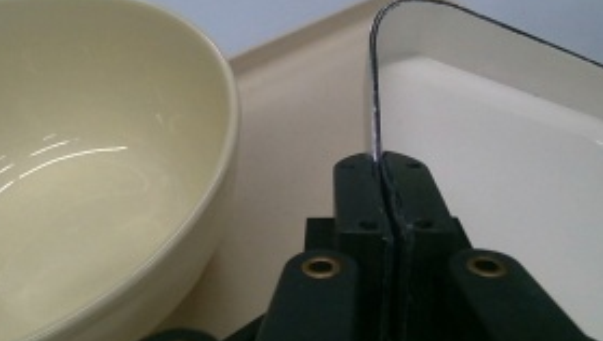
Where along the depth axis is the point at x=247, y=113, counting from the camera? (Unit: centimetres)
roughly 21.3 cm

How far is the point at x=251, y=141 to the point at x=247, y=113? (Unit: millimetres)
roughly 17 mm

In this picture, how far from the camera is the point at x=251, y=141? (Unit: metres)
roughly 0.203 m

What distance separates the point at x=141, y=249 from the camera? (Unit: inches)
roughly 6.7 in

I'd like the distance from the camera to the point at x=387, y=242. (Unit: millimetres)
roughly 79 mm

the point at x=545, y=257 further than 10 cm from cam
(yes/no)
yes

